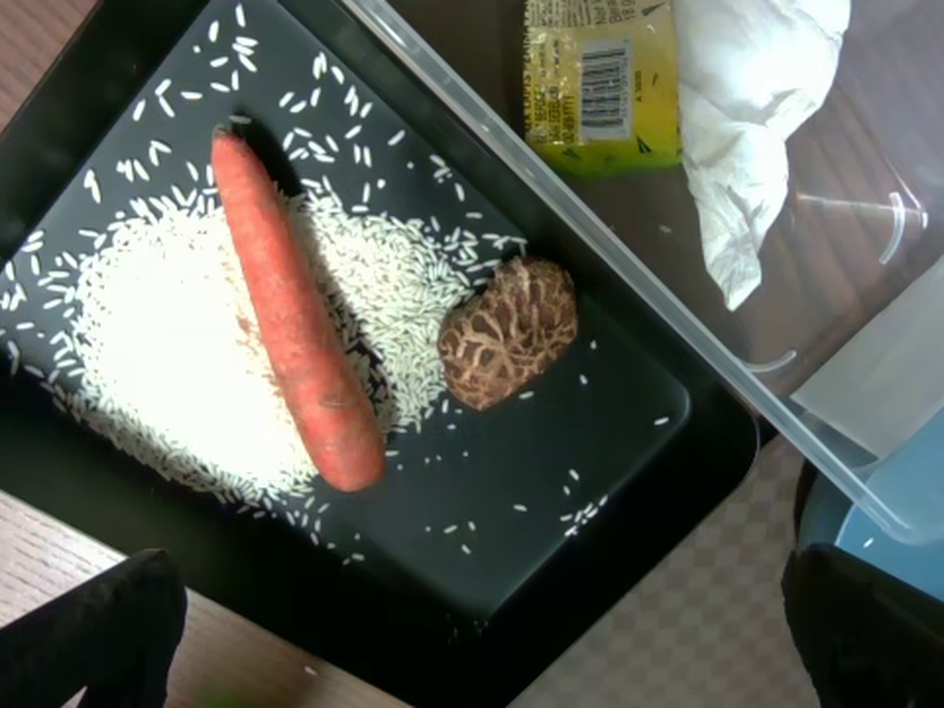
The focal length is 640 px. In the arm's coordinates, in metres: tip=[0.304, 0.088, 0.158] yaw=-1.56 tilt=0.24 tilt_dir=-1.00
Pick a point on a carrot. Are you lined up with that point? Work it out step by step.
Carrot: pixel (327, 402)
Spot straight below the gripper: (397, 305)
Error right in the picture ≈ -0.028 m
Error up in the picture ≈ -0.028 m
Picture right, in the arm's axes = (cos(yaw), sin(yaw)) = (cos(-1.56), sin(-1.56)) = (0.011, -1.000)
Picture up, in the arm's axes = (-sin(yaw), cos(yaw)) = (1.000, 0.011)
Move = error right × picture right + error up × picture up = -0.028 × (0.011, -1.000) + (-0.028) × (1.000, 0.011) = (-0.028, 0.028) m
New position = tip + move = (0.304, 0.088) + (-0.028, 0.028) = (0.276, 0.116) m
Length of the move = √((-0.028)² + 0.028²) = 0.040 m
Lined up (within 0.02 m)? 0.040 ≥ 0.02, so no
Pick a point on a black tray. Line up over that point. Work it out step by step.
Black tray: pixel (445, 622)
Spot straight below the gripper: (397, 305)
Error right in the picture ≈ 0.017 m
Error up in the picture ≈ -0.159 m
Picture right, in the arm's axes = (cos(yaw), sin(yaw)) = (cos(-1.56), sin(-1.56)) = (0.011, -1.000)
Picture up, in the arm's axes = (-sin(yaw), cos(yaw)) = (1.000, 0.011)
Move = error right × picture right + error up × picture up = 0.017 × (0.011, -1.000) + (-0.159) × (1.000, 0.011) = (-0.159, -0.019) m
New position = tip + move = (0.304, 0.088) + (-0.159, -0.019) = (0.145, 0.069) m
Length of the move = √((-0.159)² + (-0.019)²) = 0.160 m
Lined up before moving (within 0.02 m)? 0.160 ≥ 0.02, so no
